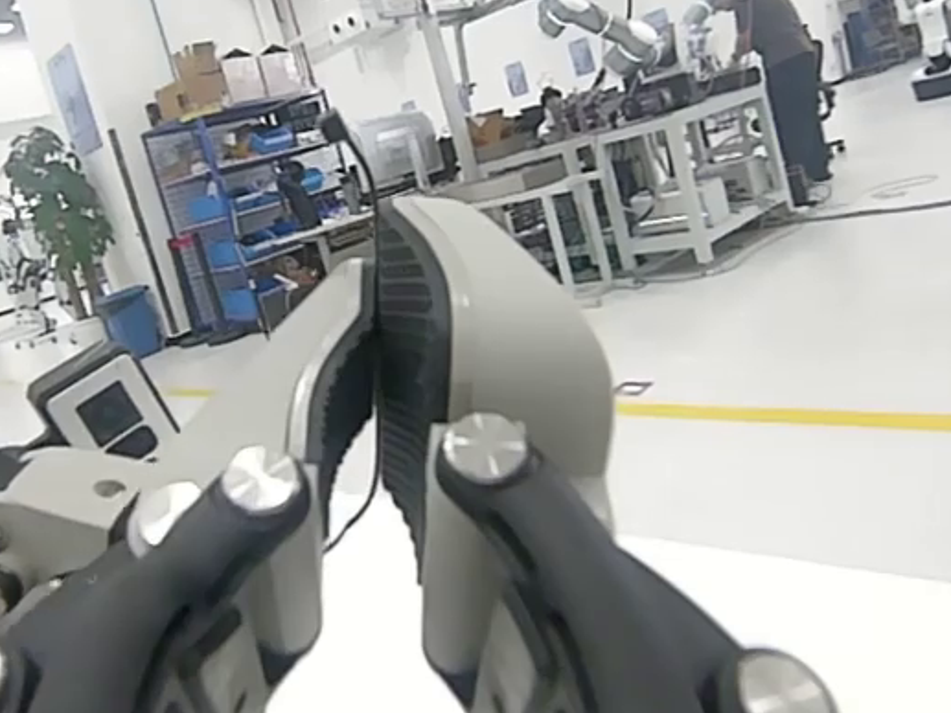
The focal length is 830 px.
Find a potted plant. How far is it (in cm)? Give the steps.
Pixel: (50, 184)
Endpoints: (21, 134), (102, 282)
Size in pixels = √((102 - 21)² + (282 - 134)²) = 169 px
Actual size ≈ 103.0 cm
Distance = focal length × actual size / size in pixels = 830 × 103.0 / 169 = 505.9 cm
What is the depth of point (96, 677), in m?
0.08
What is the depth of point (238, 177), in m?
4.78
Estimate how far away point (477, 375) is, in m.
0.11
